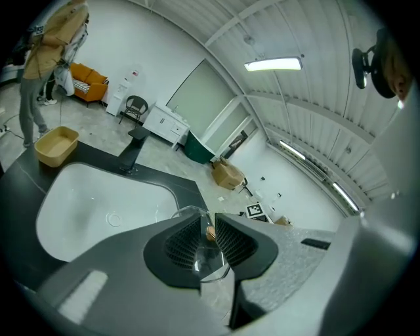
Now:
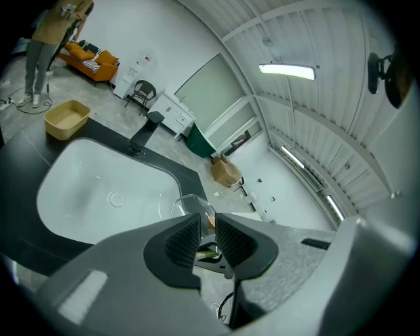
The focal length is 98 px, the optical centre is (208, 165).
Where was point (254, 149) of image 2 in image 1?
[253, 148]
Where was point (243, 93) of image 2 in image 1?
[234, 94]
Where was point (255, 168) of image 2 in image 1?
[256, 166]
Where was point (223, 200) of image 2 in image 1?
[228, 203]
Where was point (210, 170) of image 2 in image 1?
[211, 175]
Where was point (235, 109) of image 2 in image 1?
[228, 111]
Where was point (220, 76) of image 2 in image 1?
[208, 81]
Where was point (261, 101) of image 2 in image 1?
[252, 99]
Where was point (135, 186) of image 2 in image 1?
[130, 204]
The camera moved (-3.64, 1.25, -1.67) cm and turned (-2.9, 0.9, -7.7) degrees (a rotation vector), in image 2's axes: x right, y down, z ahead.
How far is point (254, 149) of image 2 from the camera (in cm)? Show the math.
In image 1: (253, 148)
Lens distortion: small
Corrected for the turn = (253, 148) rotated by (2.9, -0.9, 7.7) degrees = (254, 149)
Parallax in x = 254 - 254 = 0 px, too small to triangulate
Estimated depth: about 474.9 cm
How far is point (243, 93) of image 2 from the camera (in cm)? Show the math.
In image 1: (234, 94)
Lens distortion: too large to triangulate
Estimated depth: about 291.9 cm
